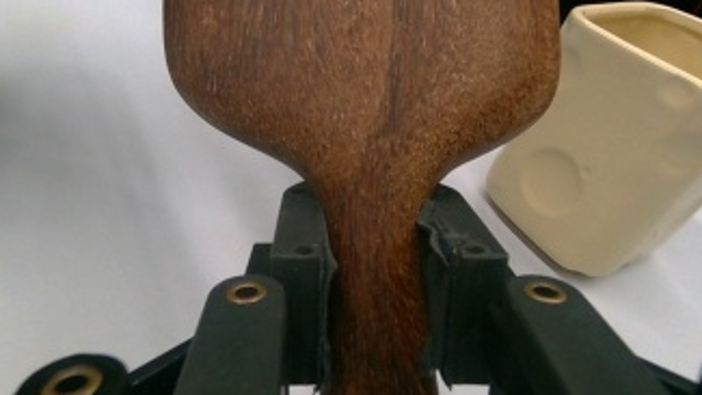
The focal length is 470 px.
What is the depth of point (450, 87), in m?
0.087
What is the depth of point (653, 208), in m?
0.195
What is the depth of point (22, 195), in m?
0.219
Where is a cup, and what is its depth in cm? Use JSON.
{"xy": [666, 111], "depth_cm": 17.3}
